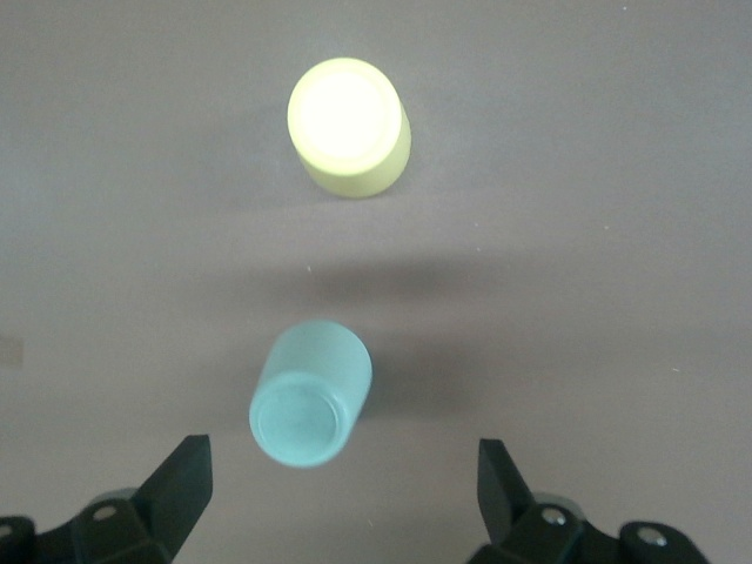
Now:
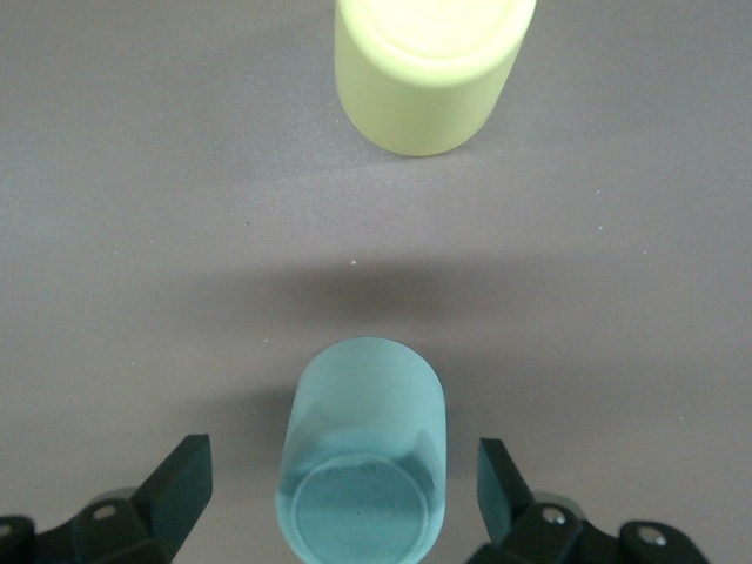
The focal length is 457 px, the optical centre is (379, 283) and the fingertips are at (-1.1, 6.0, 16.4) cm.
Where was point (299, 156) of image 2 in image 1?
[272, 195]
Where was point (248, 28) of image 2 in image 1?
[237, 110]
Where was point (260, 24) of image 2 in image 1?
[245, 107]
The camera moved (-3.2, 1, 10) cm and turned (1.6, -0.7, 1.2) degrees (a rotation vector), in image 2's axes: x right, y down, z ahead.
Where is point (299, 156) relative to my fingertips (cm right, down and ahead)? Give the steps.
Same point in image 1: (272, 195)
Lens distortion: small
Corrected for the turn = (272, 195) rotated by (-1.6, 0.7, -1.2) degrees = (277, 211)
Parallax in y = 211 - 156 = 55 px
Pixels from centre = 211 - 283 = -72 px
Depth = (focal length * move down - pixels from centre * move ahead) / parallax = (457 * 1 - (-72) * 10) / 55 = (457 - (-720)) / 55 = 1177 / 55 = 21.4 cm
Right of the camera = (x - centre x) * depth / focal length = (299 - 379) * 21.4 / 457 = -3.7 cm
Down from the camera = (y - centre y) * depth / focal length = (156 - 283) * 21.4 / 457 = -5.9 cm
Offset = (right, down, depth) - fingertips = (-3.7, -5.9, 21.4) - (-1.1, 6.0, 16.4) = (-2.6, -11.9, 5.0) cm
Between the fingers? no
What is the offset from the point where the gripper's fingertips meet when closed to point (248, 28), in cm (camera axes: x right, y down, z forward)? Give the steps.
Same point in image 1: (237, 110)
Lens distortion: small
Corrected for the turn = (237, 110) rotated by (-1.6, 0.7, -1.2) degrees = (241, 128)
Parallax in y = 128 - 28 = 100 px
Pixels from centre = 128 - 283 = -155 px
Depth = (focal length * move down - pixels from centre * move ahead) / parallax = (457 * 1 - (-155) * 10) / 100 = (457 - (-1550)) / 100 = 2007 / 100 = 20.1 cm
Right of the camera ≈ -5.8 cm
Down from the camera ≈ -11.4 cm
Offset = (right, down, depth) - fingertips = (-5.8, -11.4, 20.1) - (-1.1, 6.0, 16.4) = (-4.7, -17.4, 3.7) cm
Between the fingers? no
